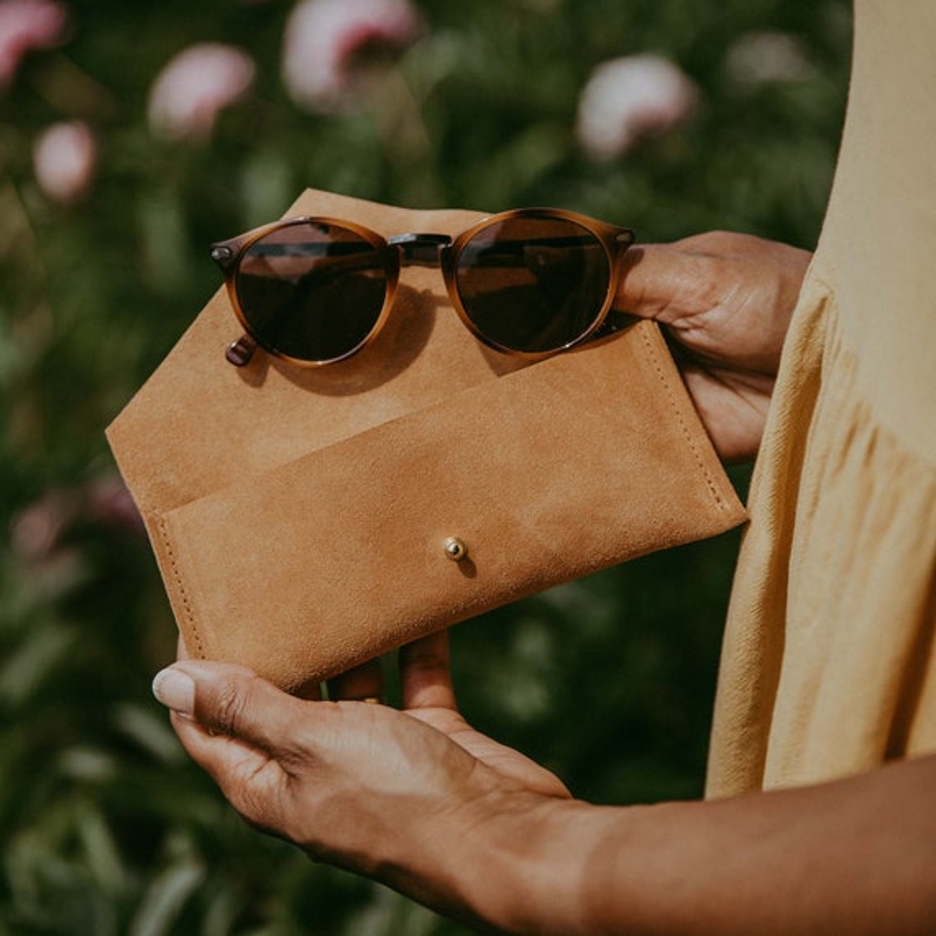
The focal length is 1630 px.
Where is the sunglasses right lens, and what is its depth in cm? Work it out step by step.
Position in the image: (312, 289)
Edges: (238, 296), (386, 284)
Size in the image = sqrt((386 - 238)^2 + (296 - 284)^2) = 148 px
Physical size: about 4.9 cm
Depth = focal length * physical size / size in the image = 1630 * 4.9 / 148 = 54.0 cm
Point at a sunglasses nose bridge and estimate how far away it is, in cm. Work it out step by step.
Position in the image: (419, 248)
Edges: (388, 242), (445, 247)
Size in the image = sqrt((445 - 388)^2 + (247 - 242)^2) = 57 px
Physical size: about 1.9 cm
Depth = focal length * physical size / size in the image = 1630 * 1.9 / 57 = 54.3 cm
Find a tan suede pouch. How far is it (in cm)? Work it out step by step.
Position in the image: (404, 477)
Edges: (143, 506), (705, 437)
Size in the image = sqrt((705 - 143)^2 + (506 - 437)^2) = 566 px
Physical size: about 18.1 cm
Depth = focal length * physical size / size in the image = 1630 * 18.1 / 566 = 52.1 cm
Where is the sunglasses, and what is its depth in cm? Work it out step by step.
Position in the image: (478, 271)
Edges: (229, 291), (619, 268)
Size in the image = sqrt((619 - 229)^2 + (291 - 268)^2) = 391 px
Physical size: about 12.9 cm
Depth = focal length * physical size / size in the image = 1630 * 12.9 / 391 = 53.8 cm
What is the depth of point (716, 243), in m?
0.554
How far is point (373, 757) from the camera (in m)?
0.475
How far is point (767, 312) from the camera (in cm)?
53.5
